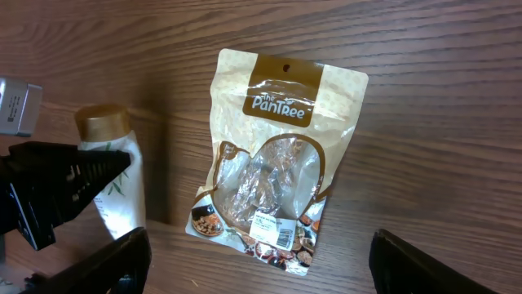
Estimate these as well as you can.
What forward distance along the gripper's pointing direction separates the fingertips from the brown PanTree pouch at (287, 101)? About 18.9 cm, forward only.
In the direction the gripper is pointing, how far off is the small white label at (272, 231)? Looks like 15.4 cm.
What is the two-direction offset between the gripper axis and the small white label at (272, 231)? The gripper should go 1.5 cm right and 13.6 cm down.
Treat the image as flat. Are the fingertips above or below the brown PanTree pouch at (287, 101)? In the image, the fingertips are below the brown PanTree pouch at (287, 101).
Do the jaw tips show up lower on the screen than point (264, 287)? No.
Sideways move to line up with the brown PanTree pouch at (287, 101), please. Maybe 2.8 cm right.
